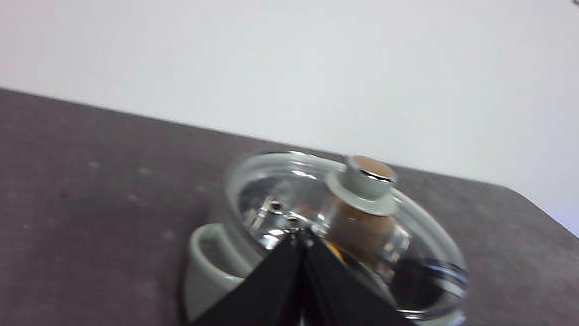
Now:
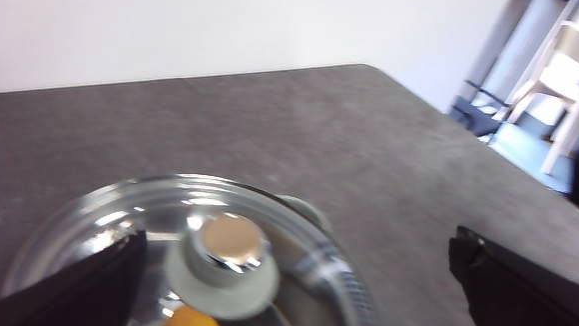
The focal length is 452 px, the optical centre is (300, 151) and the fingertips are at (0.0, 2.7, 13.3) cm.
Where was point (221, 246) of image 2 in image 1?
[369, 168]
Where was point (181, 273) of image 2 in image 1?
[337, 184]
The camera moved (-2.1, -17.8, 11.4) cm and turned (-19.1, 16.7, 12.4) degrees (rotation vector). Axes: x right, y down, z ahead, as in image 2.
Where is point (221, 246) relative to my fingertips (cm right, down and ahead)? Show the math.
In image 1: (369, 168)
Lens distortion: small
Corrected for the turn = (369, 168) rotated by (19.1, -16.7, -12.4) degrees = (221, 12)
Parallax in y = 12 - 246 = -234 px
Pixels from centre = 12 - 151 = -139 px
Depth = (focal length * move down - pixels from centre * move ahead) / parallax = (452 * (-17.8) - (-139) * 11.4) / (-234) = (-8045.6 - (-1584.6)) / (-234) = -6461 / (-234) = 27.6 cm
Right of the camera = (x - centre x) * depth / focal length = (221 - 300) * 27.6 / 452 = -4.8 cm
Down from the camera = (y - centre y) * depth / focal length = (246 - 151) * 27.6 / 452 = 5.8 cm
From the fingertips = (right, down, depth) - fingertips = (-4.8, 5.8, 27.6) - (0.0, 2.7, 13.3) = (-4.8, 3.1, 14.3) cm
Between the fingers? no
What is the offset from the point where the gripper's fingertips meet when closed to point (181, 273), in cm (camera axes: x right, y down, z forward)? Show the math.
In image 1: (337, 184)
Lens distortion: small
Corrected for the turn = (337, 184) rotated by (19.1, -16.7, -12.4) degrees = (192, 35)
Parallax in y = 35 - 273 = -238 px
Pixels from centre = 35 - 151 = -116 px
Depth = (focal length * move down - pixels from centre * move ahead) / parallax = (452 * (-17.8) - (-116) * 11.4) / (-238) = (-8045.6 - (-1322.4)) / (-238) = -6723.2 / (-238) = 28.2 cm
Right of the camera = (x - centre x) * depth / focal length = (181 - 300) * 28.2 / 452 = -7.4 cm
Down from the camera = (y - centre y) * depth / focal length = (273 - 151) * 28.2 / 452 = 7.6 cm
From the fingertips = (right, down, depth) - fingertips = (-7.4, 7.6, 28.2) - (0.0, 2.7, 13.3) = (-7.4, 4.9, 14.9) cm
Between the fingers? no
